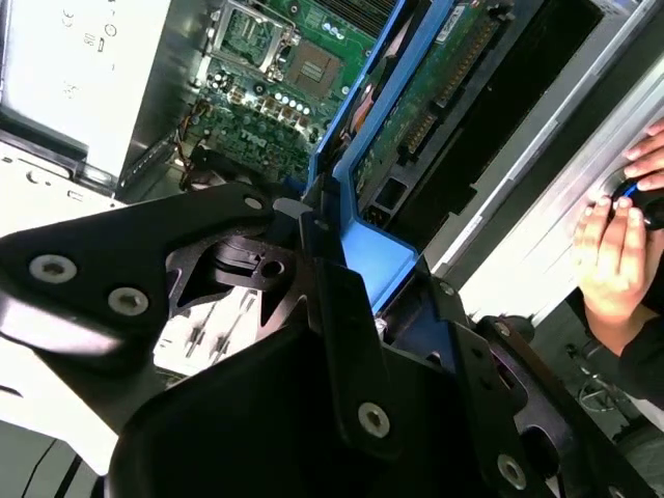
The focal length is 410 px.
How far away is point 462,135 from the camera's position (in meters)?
0.119

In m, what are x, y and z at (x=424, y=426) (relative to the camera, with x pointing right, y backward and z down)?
(0.018, -0.077, 0.034)

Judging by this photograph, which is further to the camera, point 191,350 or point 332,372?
point 191,350

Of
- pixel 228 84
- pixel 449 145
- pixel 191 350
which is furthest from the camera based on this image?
pixel 191 350

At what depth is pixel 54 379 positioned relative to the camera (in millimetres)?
62

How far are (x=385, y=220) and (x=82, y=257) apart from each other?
0.089 meters

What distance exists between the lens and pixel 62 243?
0.071 metres

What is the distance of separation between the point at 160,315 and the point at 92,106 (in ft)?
0.793

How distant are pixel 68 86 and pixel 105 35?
4.0 cm

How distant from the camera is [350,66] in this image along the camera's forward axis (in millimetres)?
377

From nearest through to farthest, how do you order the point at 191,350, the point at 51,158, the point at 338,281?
the point at 338,281
the point at 51,158
the point at 191,350

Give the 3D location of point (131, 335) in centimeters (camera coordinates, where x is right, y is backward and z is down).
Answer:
(-3.1, -6.3, 1.4)

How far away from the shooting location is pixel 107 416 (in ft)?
0.201

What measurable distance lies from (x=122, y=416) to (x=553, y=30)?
127mm

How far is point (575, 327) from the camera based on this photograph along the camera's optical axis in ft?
5.621

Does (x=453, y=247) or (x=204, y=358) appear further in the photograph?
(x=204, y=358)

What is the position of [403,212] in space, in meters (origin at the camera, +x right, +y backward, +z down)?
(0.023, -0.132, -0.011)

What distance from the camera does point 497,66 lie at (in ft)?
0.357

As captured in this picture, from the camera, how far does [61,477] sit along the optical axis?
3.559 ft

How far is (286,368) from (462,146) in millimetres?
83

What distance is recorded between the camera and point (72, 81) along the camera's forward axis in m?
0.245

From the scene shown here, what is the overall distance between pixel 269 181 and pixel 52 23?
7.85 inches

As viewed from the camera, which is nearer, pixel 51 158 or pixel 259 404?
pixel 259 404
